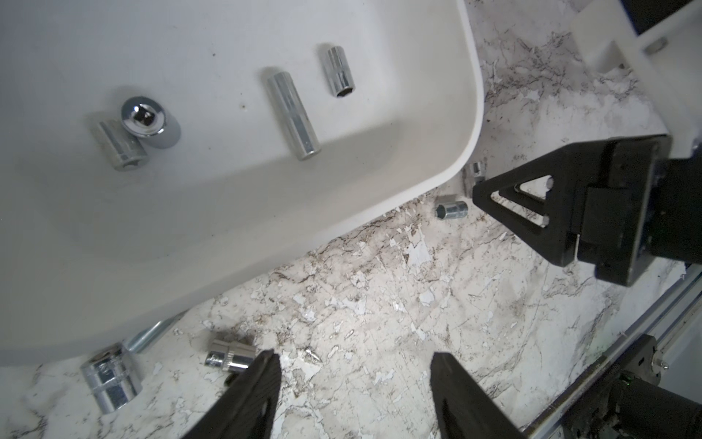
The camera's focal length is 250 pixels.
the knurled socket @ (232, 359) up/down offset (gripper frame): Down: 0.044 m
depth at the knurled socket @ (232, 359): 0.145 m
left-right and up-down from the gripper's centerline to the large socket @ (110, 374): Left: 0.123 m, down: 0.031 m
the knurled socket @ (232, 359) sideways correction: Left: 0.072 m
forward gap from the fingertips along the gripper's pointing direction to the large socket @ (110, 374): 0.016 m
